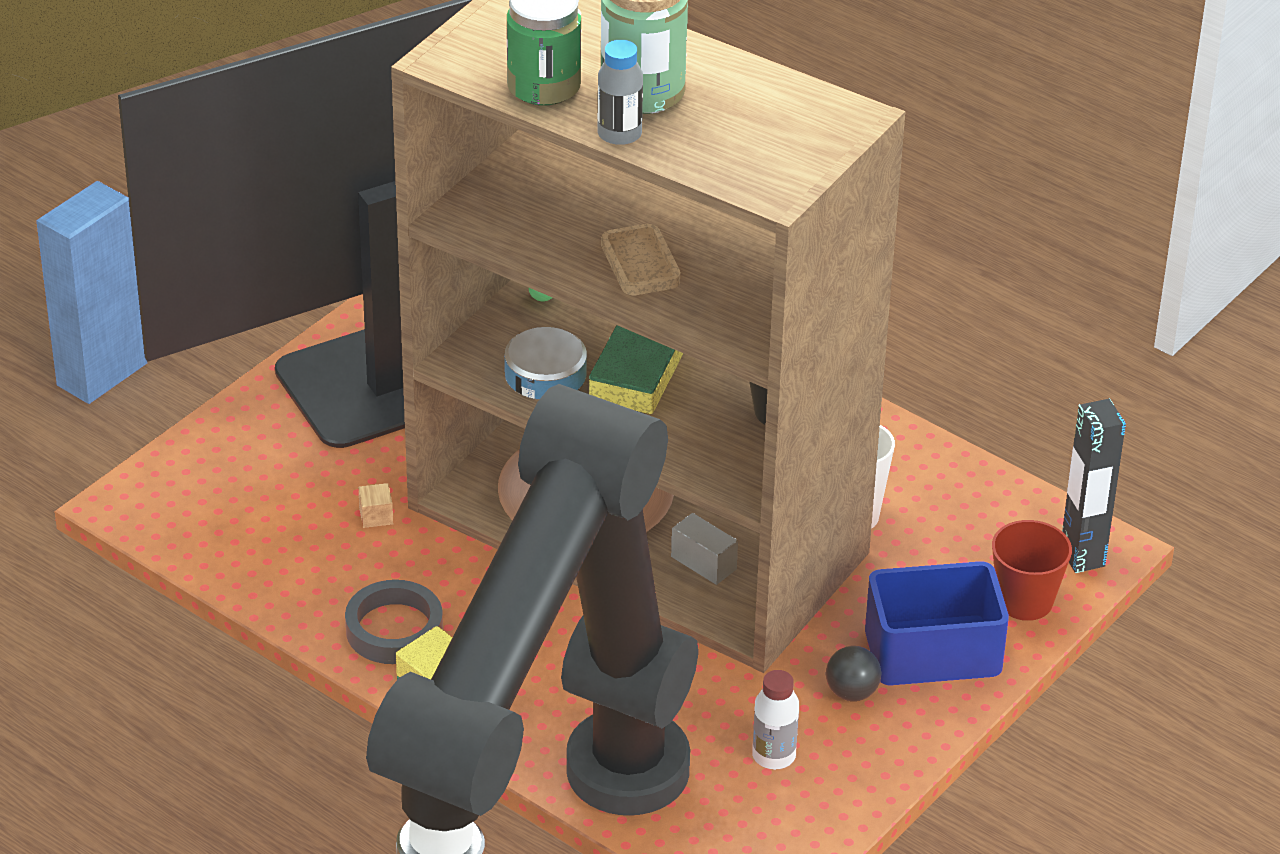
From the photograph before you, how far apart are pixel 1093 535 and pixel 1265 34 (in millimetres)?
1601

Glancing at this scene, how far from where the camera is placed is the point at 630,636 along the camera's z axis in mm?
3274

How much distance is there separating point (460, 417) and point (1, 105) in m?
2.160

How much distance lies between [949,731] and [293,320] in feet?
6.783

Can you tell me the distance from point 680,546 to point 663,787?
13.43 inches

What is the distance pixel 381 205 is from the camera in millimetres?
3718

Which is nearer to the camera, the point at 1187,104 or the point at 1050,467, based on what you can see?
the point at 1050,467

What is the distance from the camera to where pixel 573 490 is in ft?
9.980

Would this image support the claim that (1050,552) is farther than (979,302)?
No

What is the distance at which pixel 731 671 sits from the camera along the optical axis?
3585mm

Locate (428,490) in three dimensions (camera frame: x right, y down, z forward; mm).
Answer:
(-229, 69, 3760)

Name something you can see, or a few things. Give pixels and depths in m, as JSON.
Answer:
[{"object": "bottle", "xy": [620, 94], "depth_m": 3.253}, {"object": "bin", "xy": [936, 622], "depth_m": 3.640}]

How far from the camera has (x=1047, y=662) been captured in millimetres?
3603

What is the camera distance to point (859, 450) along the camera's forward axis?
3579mm

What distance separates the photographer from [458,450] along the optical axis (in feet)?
12.421

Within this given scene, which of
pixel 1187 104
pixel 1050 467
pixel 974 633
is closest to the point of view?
pixel 974 633

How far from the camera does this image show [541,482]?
3.054m

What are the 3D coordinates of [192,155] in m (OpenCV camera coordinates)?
(-0.462, -0.280, 3.587)
